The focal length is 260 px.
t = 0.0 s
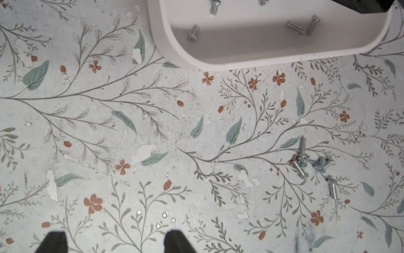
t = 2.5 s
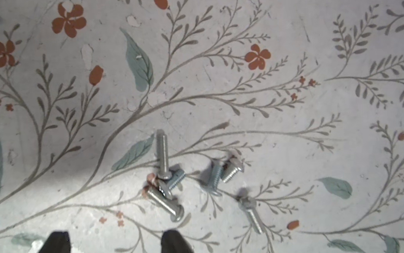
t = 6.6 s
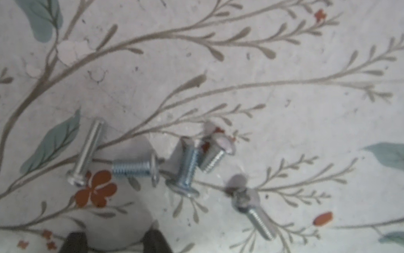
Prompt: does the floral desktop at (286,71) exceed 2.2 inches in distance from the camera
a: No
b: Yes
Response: b

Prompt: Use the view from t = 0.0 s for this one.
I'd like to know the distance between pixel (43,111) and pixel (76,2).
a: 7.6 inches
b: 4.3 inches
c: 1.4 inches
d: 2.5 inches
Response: b

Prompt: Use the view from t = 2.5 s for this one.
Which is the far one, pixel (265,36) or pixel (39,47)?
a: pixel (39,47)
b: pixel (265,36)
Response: b

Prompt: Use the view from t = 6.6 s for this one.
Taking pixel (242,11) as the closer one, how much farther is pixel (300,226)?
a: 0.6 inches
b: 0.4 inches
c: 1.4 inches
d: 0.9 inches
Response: c

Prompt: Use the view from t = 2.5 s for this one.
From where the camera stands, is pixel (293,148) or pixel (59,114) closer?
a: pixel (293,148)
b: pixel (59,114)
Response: b

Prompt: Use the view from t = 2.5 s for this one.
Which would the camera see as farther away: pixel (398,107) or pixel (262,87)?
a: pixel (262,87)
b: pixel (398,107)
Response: b

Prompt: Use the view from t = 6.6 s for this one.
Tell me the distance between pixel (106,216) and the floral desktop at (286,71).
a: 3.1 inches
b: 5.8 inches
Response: a

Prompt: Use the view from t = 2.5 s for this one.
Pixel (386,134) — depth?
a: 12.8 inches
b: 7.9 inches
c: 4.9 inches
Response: b

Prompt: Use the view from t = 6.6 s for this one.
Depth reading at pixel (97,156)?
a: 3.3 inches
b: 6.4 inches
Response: a

